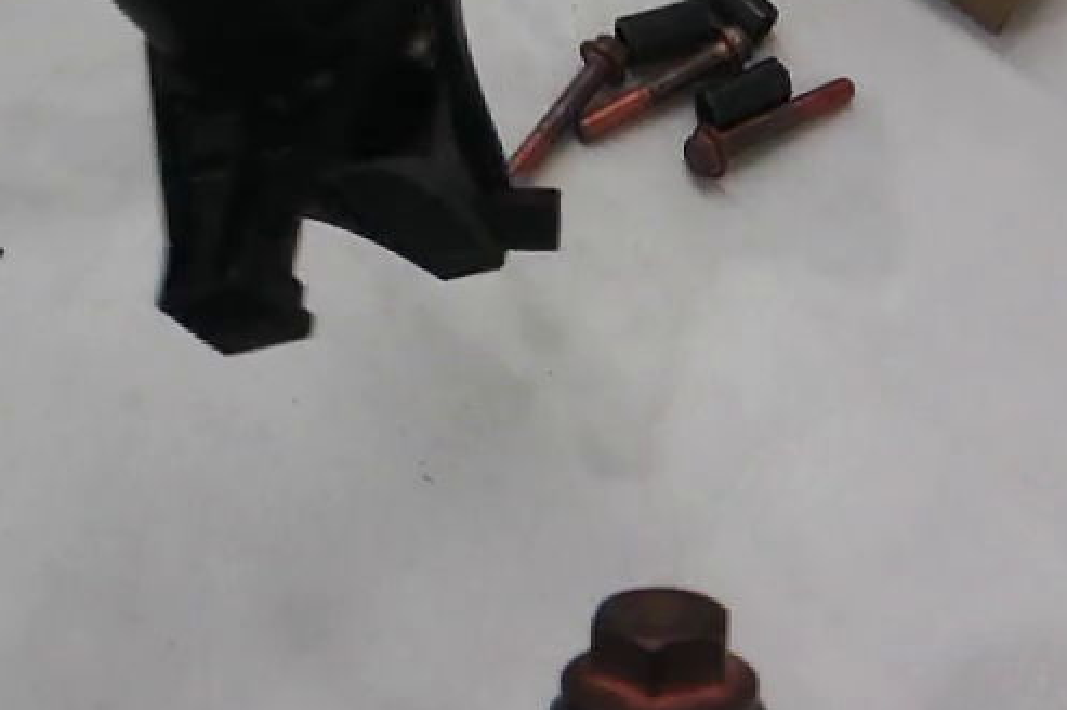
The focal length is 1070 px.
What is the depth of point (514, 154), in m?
0.388
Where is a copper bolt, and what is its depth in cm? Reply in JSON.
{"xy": [713, 148], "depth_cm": 38.3}
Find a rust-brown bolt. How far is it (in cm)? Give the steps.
Position in the image: (732, 46)
Opposite edges: (582, 137), (747, 37)
Span in the image = sqrt((747 - 582)^2 + (137 - 37)^2) = 193 px
True span ≈ 7.1 cm
Distance = focal length * true span / span in the image = 1070 * 7.1 / 193 = 39.4 cm
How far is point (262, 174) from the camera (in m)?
0.189
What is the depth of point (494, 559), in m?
0.351
